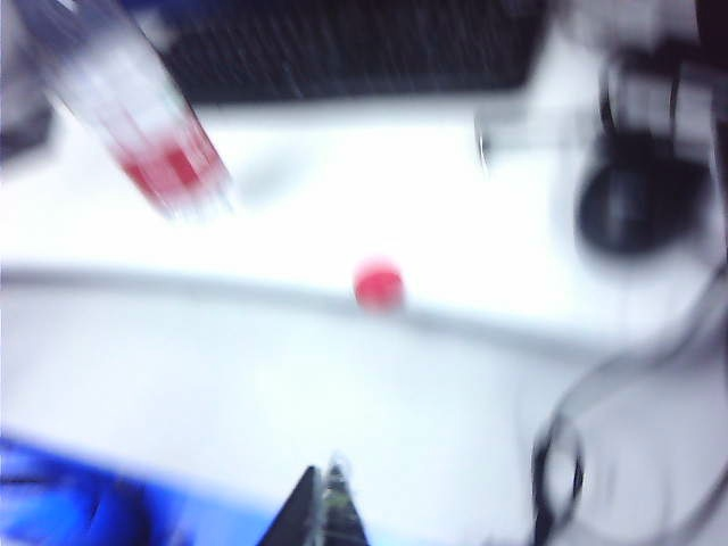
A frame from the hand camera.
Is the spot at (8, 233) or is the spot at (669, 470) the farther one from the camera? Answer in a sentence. Of the two, the spot at (8, 233) and the spot at (669, 470), the farther is the spot at (8, 233).
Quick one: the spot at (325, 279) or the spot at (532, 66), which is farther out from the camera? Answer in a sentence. In this photo, of the spot at (532, 66) and the spot at (325, 279), the more distant one is the spot at (532, 66).
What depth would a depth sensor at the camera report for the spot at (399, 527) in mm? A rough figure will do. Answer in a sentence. The z-distance from the camera to the spot at (399, 527) is 258mm.
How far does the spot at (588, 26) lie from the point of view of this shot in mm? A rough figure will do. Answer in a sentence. Relative to the camera, the spot at (588, 26) sits at a depth of 466mm.
